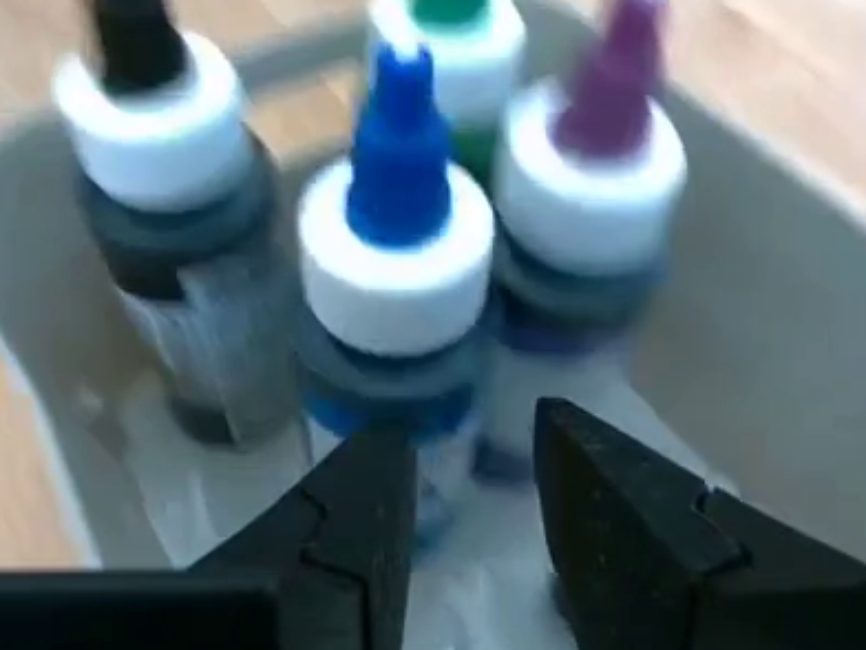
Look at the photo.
Input: Which image half, right or left, should the arm drop a lid in so it shares a side with the purple-tipped bottle at pixel x=588, y=184?
a. left
b. right
Output: b. right
Input: Suppose the white cap at pixel x=396, y=299 is pushed on its right side, camera view. Does it slide toward the purple-tipped bottle at pixel x=588, y=184?
a. yes
b. no
Output: b. no
Input: In top-left-origin pixel coordinates, is the y of the white cap at pixel x=396, y=299 minus the y of the purple-tipped bottle at pixel x=588, y=184 positive or negative?
a. negative
b. positive
Output: b. positive
